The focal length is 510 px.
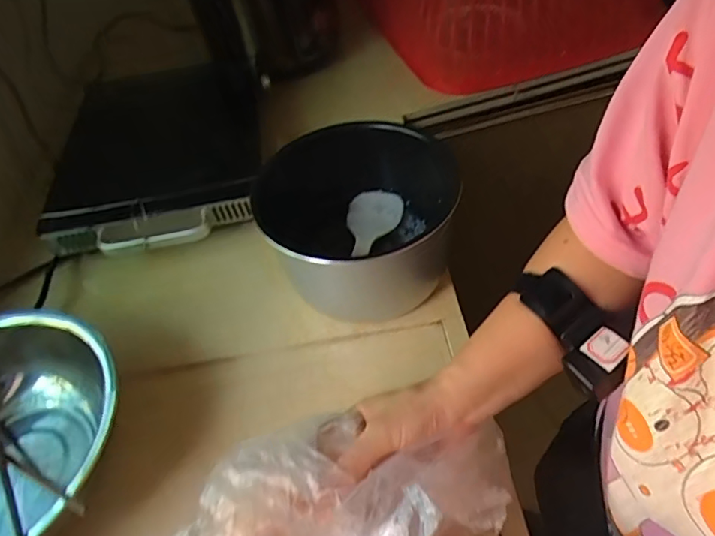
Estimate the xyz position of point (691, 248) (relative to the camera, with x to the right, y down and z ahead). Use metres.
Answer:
(0.173, -0.010, 0.254)

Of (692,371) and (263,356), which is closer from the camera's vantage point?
(692,371)

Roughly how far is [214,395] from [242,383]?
0.030m

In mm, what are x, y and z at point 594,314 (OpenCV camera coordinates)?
(168, 33, 353)

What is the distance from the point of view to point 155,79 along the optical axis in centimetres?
79.5

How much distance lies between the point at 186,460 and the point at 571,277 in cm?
39.8

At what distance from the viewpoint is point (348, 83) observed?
939mm

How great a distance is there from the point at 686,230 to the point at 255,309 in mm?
457

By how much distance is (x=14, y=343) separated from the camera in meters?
0.538

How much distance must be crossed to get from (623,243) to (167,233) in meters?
0.501

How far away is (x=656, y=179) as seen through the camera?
307 millimetres

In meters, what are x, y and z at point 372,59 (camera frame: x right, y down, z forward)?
(0.029, -0.389, 0.955)

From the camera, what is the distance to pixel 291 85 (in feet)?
2.863

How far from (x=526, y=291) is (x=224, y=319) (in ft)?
1.184

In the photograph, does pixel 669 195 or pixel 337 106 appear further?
pixel 337 106

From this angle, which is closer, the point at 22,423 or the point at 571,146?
the point at 22,423

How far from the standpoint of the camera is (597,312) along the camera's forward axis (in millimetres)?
353

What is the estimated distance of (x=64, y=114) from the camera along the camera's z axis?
912mm

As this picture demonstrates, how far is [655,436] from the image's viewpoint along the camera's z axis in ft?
0.966

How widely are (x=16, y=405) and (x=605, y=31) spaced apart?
3.193 feet

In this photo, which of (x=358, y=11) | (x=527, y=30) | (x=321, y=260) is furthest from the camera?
(x=358, y=11)

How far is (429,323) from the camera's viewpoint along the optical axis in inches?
22.13

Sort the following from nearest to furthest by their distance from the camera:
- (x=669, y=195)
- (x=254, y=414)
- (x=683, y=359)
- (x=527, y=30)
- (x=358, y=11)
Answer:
(x=683, y=359) → (x=669, y=195) → (x=254, y=414) → (x=527, y=30) → (x=358, y=11)
